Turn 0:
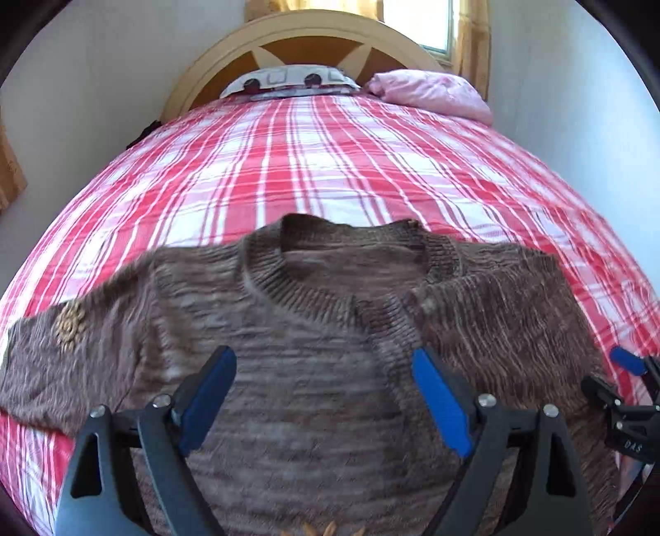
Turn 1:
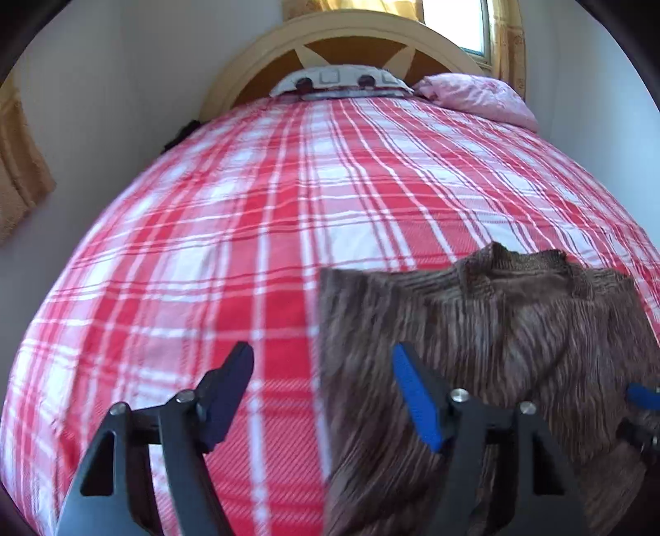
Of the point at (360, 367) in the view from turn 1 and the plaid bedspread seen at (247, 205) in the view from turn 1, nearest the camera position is the point at (360, 367) in the view from turn 1.
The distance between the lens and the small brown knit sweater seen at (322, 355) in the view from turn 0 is 0.145 m.
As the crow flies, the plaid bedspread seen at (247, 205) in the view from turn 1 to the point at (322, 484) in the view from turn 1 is 0.297 m.
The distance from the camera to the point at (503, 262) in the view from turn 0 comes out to 0.186 m.
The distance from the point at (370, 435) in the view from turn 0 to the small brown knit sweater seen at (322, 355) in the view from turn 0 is 0.055 m.
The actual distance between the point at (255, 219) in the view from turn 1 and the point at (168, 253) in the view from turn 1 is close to 0.112 m.
